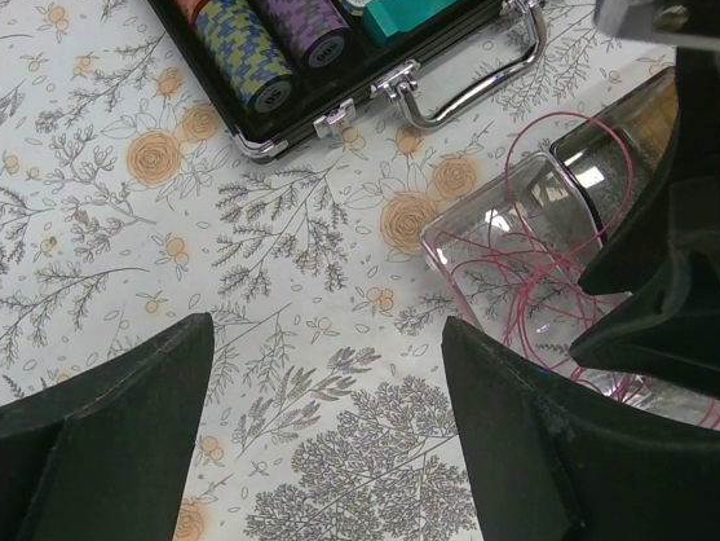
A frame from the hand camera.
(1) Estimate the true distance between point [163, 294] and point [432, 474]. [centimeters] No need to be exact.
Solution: 21
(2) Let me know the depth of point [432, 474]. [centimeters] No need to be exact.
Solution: 31
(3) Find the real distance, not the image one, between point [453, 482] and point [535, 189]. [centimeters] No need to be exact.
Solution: 18
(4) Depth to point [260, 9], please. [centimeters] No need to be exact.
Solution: 31
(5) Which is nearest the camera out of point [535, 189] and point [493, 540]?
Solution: point [493, 540]
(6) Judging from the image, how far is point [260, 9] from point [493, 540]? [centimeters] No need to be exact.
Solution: 32
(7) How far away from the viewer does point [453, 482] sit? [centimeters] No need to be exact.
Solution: 31
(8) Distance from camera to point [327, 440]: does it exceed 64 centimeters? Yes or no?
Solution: No.
